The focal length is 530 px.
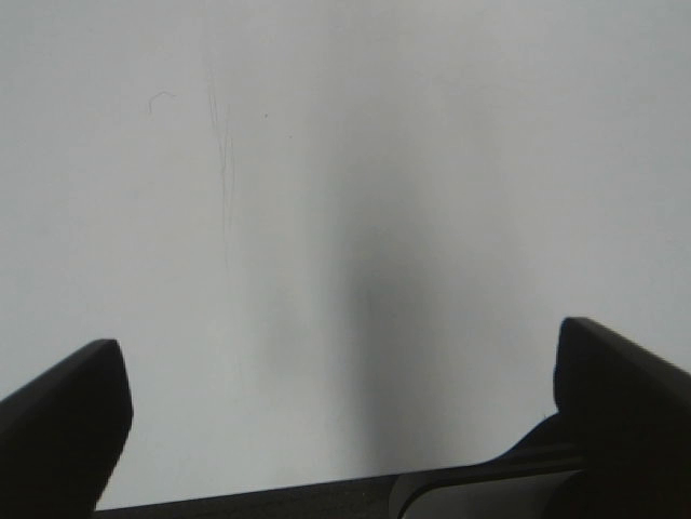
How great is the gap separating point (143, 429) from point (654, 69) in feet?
1.272

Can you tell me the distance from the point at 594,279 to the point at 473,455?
0.129m

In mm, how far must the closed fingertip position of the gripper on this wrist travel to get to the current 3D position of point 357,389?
205

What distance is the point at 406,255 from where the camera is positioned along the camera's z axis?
33.0 centimetres

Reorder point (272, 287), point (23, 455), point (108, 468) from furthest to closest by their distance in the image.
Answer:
point (272, 287) > point (108, 468) > point (23, 455)

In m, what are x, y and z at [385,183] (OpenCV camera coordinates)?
(0.027, -0.033, 0.336)

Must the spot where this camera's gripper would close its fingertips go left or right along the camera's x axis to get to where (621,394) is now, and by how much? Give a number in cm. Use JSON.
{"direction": "right", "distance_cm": 5.0}

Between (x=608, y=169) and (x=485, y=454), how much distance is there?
19.1cm

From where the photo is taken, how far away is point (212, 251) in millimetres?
329

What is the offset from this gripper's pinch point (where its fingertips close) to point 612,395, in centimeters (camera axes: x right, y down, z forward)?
(5.0, -0.2, -2.1)

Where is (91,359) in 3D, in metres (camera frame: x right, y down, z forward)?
(-0.050, 0.024, 0.106)

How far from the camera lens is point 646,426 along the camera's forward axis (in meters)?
0.090

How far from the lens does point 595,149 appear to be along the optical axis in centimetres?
34.0

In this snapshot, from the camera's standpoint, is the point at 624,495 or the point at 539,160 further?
the point at 539,160

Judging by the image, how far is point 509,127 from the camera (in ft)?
1.121

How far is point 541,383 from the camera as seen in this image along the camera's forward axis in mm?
319

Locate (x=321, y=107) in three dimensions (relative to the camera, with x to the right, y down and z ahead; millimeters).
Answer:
(-14, -82, 342)

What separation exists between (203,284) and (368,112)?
0.150 m

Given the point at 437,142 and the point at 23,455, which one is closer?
the point at 23,455

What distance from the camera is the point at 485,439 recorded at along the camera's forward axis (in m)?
0.314

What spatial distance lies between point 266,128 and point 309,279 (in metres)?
0.100

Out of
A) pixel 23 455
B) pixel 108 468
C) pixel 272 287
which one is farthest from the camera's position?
pixel 272 287

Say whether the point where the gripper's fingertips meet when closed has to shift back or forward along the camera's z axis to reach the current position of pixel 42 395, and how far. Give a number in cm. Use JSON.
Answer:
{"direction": "back", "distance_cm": 2.8}

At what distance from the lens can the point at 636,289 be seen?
1.077ft

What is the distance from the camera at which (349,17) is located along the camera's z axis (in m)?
0.350

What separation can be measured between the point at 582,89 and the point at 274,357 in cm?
25.7

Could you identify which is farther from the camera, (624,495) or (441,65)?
(441,65)
